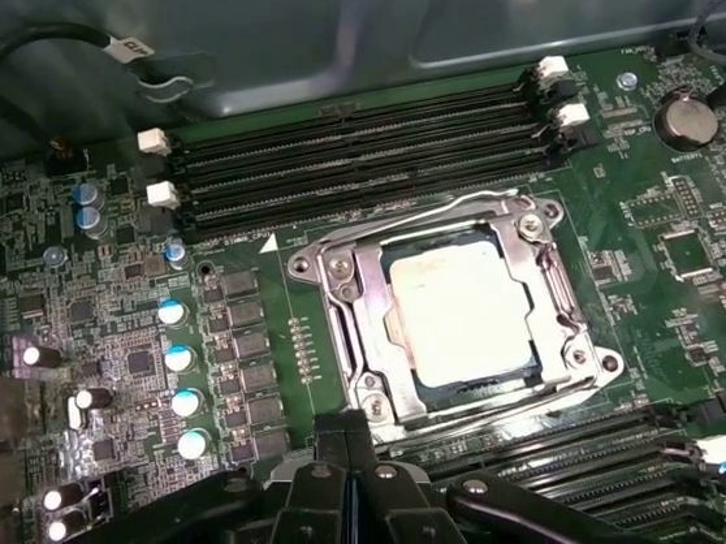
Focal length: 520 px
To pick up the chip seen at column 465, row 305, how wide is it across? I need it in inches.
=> The chip seen at column 465, row 305: about 2 inches.
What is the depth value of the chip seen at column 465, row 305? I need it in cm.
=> Close to 17 centimeters.
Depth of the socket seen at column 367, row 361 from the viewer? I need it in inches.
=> 7 inches or so.
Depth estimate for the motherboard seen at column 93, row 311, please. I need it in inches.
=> It's roughly 7 inches from the lens.
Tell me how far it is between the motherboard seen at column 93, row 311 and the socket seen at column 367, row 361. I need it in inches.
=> Best guess: 4 inches.
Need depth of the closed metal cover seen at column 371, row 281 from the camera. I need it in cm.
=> About 17 centimeters.
